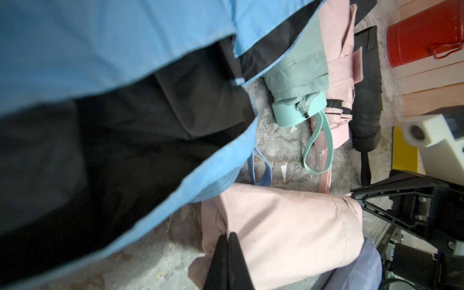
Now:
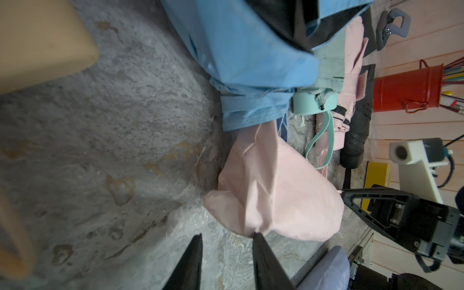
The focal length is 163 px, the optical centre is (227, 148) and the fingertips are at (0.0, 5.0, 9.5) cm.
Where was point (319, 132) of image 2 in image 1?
[315, 131]
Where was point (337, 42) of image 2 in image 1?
[309, 35]
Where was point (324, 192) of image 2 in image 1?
[323, 222]
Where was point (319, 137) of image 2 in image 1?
[316, 137]
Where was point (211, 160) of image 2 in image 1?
[185, 218]
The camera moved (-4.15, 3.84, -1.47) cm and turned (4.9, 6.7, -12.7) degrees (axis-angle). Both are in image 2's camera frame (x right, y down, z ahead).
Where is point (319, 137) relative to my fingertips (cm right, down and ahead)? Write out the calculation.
Same point in image 1: (316, 137)
Lens distortion: small
With the camera's turn undone = (316, 137) rotated by (-4.9, -6.7, 12.7) degrees = (292, 168)
Shift in y = 168 − 137 = 31 px
Pixels from centre = 168 − 148 = 20 px
Depth = (focal length × move down − pixels from centre × move ahead) / shift = (163 × 3.84 − 20 × (-1.47)) / 31 = (625.92 − (-29.4)) / 31 = 655.32 / 31 = 21.1 cm
Right of the camera = (x − centre x) × depth / focal length = (319 − 227) × 21.1 / 163 = 11.9 cm
Down from the camera = (y − centre y) × depth / focal length = (137 − 148) × 21.1 / 163 = -1.4 cm
From the fingertips = (right, down, depth) − fingertips = (11.9, -1.4, 21.1) − (0.0, 5.0, 9.5) = (11.9, -6.4, 11.6) cm
Between the fingers? no
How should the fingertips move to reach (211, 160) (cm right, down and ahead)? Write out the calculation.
Same point in image 1: (185, 218)
Lens distortion: small
With the camera's turn undone = (185, 218) rotated by (-4.9, -6.7, 12.7) degrees = (144, 224)
Shift in x = 144 − 211 = -67 px
Pixels from centre = 144 − 227 = -83 px
Depth = (focal length × move right − pixels from centre × move ahead) / shift = (163 × (-4.15) − (-83) × (-1.47)) / (-67) = (-676.45 − 122.01) / (-67) = -798.46 / (-67) = 11.9 cm
Right of the camera = (x − centre x) × depth / focal length = (211 − 227) × 11.9 / 163 = -1.2 cm
Down from the camera = (y − centre y) × depth / focal length = (160 − 148) × 11.9 / 163 = 0.9 cm
From the fingertips = (right, down, depth) − fingertips = (-1.2, 0.9, 11.9) − (0.0, 5.0, 9.5) = (-1.2, -4.1, 2.4) cm
Between the fingers? no
